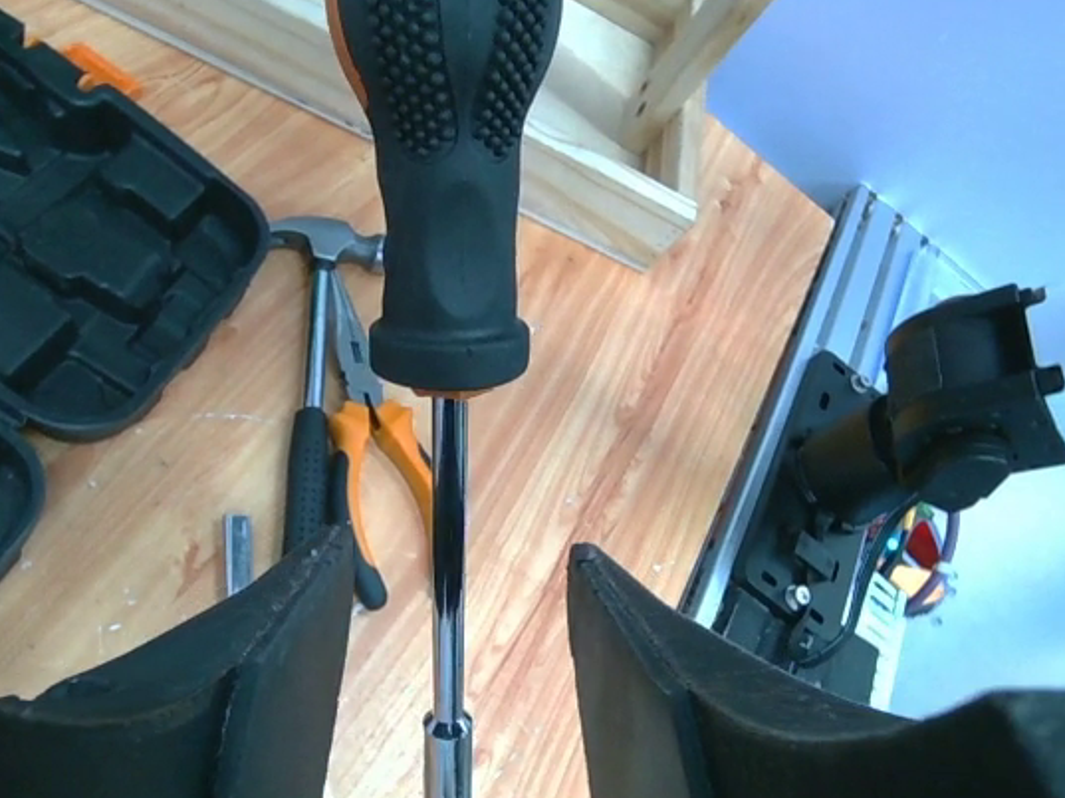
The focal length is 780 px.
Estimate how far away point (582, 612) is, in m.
0.124
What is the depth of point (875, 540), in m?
0.470
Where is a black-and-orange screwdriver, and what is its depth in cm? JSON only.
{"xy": [445, 50], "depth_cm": 9.2}
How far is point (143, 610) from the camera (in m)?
0.301
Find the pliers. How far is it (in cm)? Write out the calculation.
Position in the image: (365, 417)
Edges: (334, 440), (417, 440)
Size in pixels = 417 − 334 = 83 px
Physical size ≈ 3.9 cm
Depth = focal length × physical size / size in pixels = 780 × 3.9 / 83 = 36.7 cm
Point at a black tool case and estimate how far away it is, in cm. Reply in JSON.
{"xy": [26, 253], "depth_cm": 31.0}
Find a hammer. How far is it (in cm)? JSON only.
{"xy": [332, 243], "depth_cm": 38.5}
